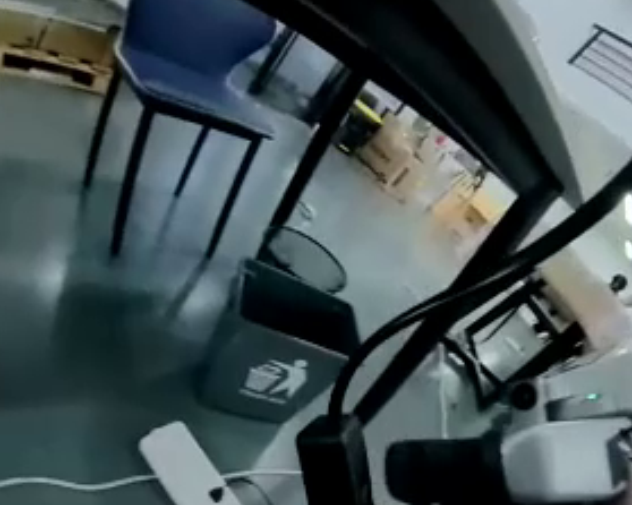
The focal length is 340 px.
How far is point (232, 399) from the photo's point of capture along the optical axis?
643 millimetres

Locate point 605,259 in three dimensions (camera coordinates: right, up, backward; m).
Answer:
(4.341, 0.205, -4.359)

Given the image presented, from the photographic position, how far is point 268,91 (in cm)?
372.8

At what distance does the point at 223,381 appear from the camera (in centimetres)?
60.9

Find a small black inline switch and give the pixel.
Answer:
(331,488)

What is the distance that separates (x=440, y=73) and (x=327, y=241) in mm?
1516

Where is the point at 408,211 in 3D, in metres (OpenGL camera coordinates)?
(0.990, 0.465, -3.761)

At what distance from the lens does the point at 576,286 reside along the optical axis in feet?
3.533

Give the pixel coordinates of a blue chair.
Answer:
(207,46)

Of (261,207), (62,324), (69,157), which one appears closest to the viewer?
(62,324)

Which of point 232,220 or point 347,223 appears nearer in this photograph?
point 232,220

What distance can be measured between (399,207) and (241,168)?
9.342 ft

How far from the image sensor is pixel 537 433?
82mm

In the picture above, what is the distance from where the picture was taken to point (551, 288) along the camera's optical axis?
1160mm

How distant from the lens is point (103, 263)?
0.832 m

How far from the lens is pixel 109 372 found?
0.606 metres

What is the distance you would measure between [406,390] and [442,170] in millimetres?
3902

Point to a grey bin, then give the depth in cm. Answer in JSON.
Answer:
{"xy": [277, 374], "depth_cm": 60.3}

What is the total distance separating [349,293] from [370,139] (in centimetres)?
311.9

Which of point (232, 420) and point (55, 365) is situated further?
point (232, 420)
